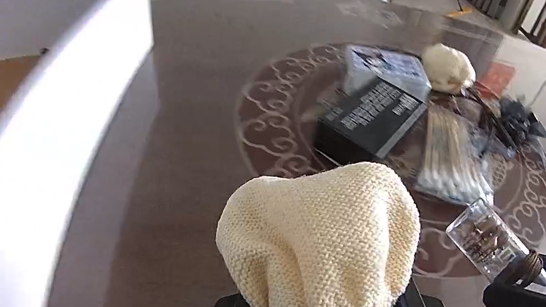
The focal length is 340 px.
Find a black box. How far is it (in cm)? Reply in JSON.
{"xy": [369, 120], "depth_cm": 27.1}
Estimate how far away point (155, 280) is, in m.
0.19
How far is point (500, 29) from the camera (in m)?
2.12
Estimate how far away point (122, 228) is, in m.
0.21
